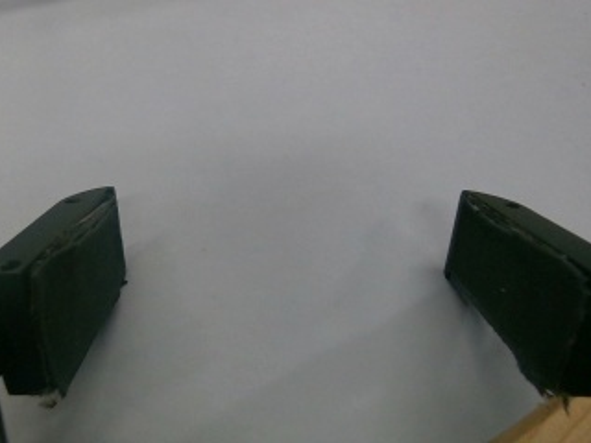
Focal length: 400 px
Do you think point (567, 359) or point (141, 227) is closer to the camera? Answer: point (567, 359)
If you measured straight from point (294, 303) to point (567, 359) with a ruler, what would you get in mm? Number only. Answer: 56
I want to know how far point (567, 285) is from point (80, 407). Report lengths in mm. Number only. Answer: 96
Along the viewing direction, how far away is point (423, 50) in mm? Number only. Answer: 167
At what distance from the camera does point (161, 196) appear in mm? Number only. Answer: 116
How far is point (161, 196) located from point (423, 50) in mm? Number only. Answer: 122
Is it more than 200 millimeters from the camera to point (294, 303)? Answer: Nope
